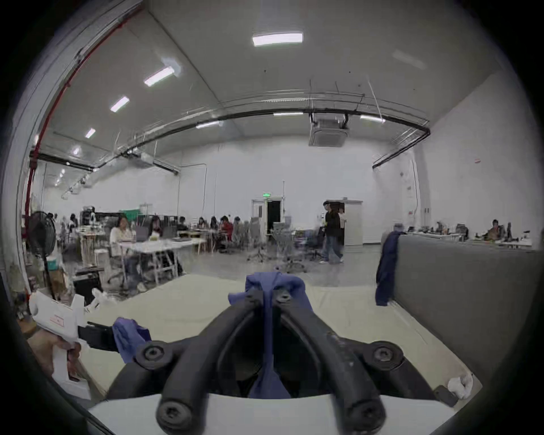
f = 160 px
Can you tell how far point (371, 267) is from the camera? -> 334.6cm or so.
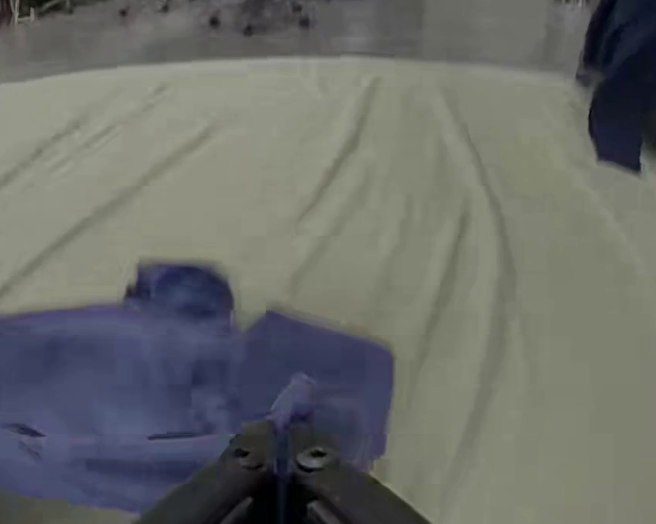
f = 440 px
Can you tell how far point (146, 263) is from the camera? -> 44.5cm or so.
